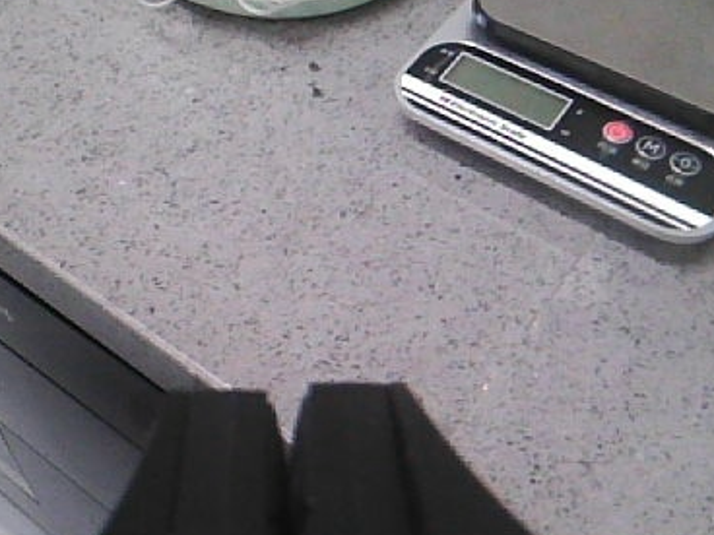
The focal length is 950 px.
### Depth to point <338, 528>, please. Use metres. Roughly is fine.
0.09m

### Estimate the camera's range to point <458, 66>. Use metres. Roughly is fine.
0.43m

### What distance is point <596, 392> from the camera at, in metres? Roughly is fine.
0.37m

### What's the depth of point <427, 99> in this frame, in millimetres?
419mm

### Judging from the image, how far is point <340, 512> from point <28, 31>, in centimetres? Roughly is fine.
43cm

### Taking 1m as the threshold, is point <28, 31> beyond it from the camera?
no

